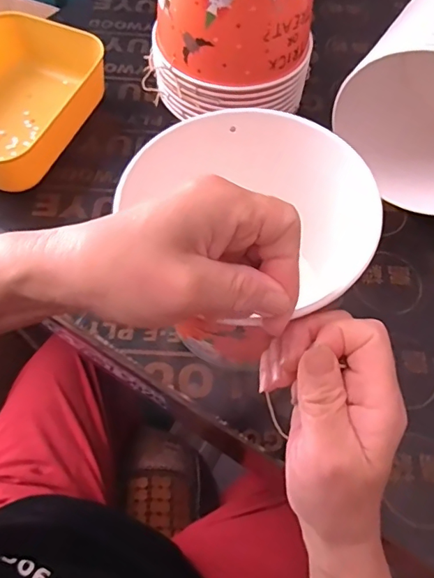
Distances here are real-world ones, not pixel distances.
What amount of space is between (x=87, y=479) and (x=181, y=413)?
21.11 inches

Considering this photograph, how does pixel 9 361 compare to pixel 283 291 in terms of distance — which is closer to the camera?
pixel 283 291

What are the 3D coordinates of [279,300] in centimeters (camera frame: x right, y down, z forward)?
(3.1, 0.5, 23.2)

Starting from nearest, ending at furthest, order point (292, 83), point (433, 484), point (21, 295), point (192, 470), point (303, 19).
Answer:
1. point (21, 295)
2. point (433, 484)
3. point (303, 19)
4. point (292, 83)
5. point (192, 470)

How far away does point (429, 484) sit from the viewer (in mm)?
354

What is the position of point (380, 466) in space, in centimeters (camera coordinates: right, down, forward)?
(8.0, 8.7, 23.7)

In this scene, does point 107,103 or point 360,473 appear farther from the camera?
point 107,103

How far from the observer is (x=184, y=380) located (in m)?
0.386

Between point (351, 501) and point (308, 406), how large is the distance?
0.161 feet

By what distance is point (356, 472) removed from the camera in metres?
0.233

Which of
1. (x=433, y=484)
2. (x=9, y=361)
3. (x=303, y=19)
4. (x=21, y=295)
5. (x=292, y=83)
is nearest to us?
(x=21, y=295)

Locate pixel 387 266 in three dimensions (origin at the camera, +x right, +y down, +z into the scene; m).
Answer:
(0.160, -0.021, 0.443)

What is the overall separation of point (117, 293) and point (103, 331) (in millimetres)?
208

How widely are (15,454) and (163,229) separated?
48.2 centimetres

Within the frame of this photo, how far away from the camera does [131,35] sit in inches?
23.06

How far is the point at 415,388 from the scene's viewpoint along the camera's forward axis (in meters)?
0.389

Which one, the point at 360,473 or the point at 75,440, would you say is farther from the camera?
the point at 75,440

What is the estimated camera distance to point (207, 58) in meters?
0.435

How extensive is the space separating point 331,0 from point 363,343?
58.3 cm

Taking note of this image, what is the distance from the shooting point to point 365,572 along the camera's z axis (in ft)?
0.831

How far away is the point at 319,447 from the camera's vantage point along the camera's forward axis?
23.4cm

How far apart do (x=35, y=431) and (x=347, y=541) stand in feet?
1.492

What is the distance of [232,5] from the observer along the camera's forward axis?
1.279 ft
